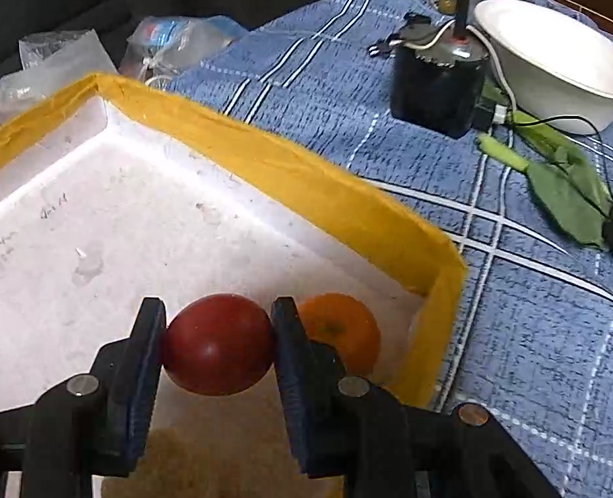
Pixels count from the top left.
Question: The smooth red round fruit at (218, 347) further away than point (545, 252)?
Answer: no

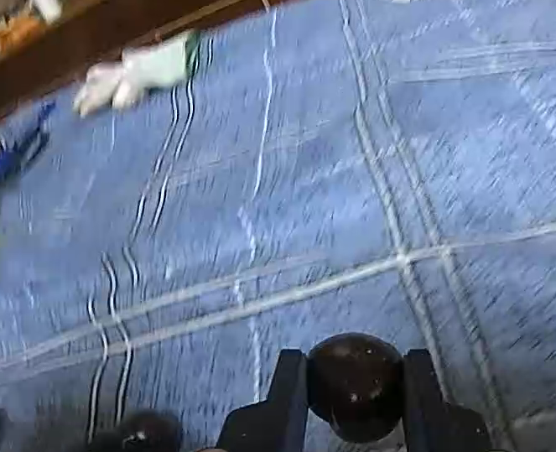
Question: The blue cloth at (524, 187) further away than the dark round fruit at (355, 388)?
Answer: yes

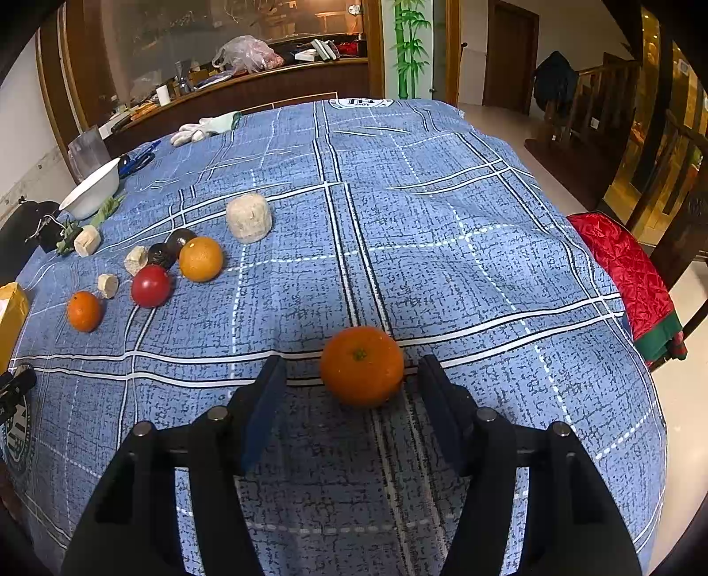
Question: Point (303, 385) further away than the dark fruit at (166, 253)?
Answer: no

